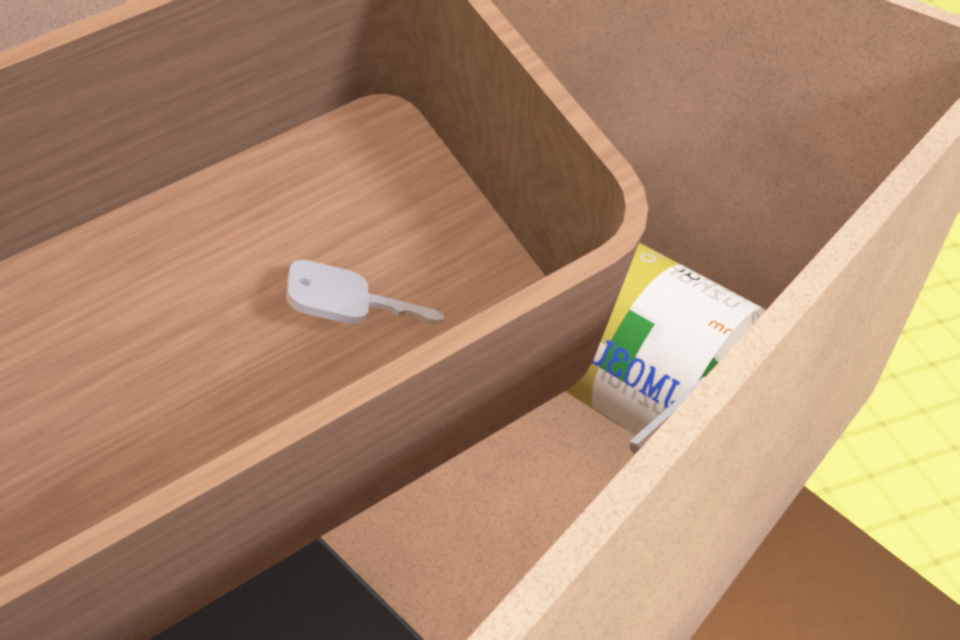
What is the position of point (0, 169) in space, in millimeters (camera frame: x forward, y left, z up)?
(297, 140, 44)

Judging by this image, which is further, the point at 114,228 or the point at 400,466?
the point at 114,228

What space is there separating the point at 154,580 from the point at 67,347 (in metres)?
0.102

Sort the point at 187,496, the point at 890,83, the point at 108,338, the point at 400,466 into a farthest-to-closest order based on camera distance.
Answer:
the point at 890,83
the point at 108,338
the point at 400,466
the point at 187,496

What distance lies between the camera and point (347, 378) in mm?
318

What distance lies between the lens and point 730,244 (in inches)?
17.17

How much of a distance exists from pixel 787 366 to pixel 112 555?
0.162m

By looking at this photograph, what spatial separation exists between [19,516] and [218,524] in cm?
8.7

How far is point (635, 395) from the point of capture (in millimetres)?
375

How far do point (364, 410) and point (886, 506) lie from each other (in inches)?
9.96

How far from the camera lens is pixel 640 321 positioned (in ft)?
1.226

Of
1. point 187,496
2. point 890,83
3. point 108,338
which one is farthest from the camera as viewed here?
point 890,83

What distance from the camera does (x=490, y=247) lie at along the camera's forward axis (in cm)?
34.3

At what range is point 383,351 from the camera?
0.323 m

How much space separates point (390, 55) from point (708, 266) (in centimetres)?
18.0

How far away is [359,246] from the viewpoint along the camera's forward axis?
13.38 inches

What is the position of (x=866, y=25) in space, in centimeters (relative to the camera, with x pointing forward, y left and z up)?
(34.2, -13.1, 9.9)

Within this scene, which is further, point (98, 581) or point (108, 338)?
point (108, 338)

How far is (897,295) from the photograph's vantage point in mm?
344

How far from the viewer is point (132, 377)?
1.027ft

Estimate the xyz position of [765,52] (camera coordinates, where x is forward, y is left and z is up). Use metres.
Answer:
(0.373, -0.105, 0.098)

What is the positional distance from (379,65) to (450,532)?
173 millimetres
